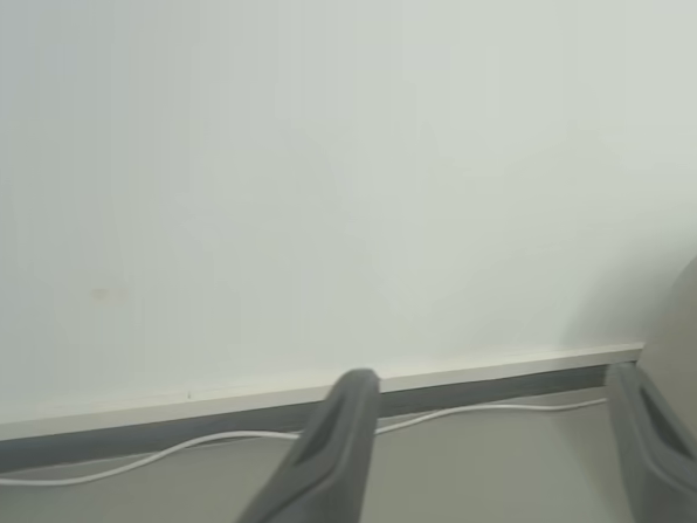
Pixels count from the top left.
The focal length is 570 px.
depth of the point at (477,250)
Answer in a sentence. Answer: Measured from the camera, the point at (477,250) is 659 millimeters away.
Next, the distance between the point at (294,369) and the point at (453,107). Answer in a sentence. Answer: The point at (453,107) lies at a distance from the point at (294,369) of about 349 millimeters.
Need to know how much deeper the point at (75,362) is than the point at (453,107). Answer in a sentence. Answer: Along the optical axis, the point at (75,362) is offset behind the point at (453,107) by 88 millimeters.
Of the point at (294,369) and the point at (505,515), which sits deeper in the scene? Answer in a sentence. Answer: Ranking the point at (294,369) and the point at (505,515) by depth, the farther comes out as the point at (294,369).
How far back from the lens is the point at (593,192)? Answer in a sentence. Answer: The camera is separated from the point at (593,192) by 639 millimeters.
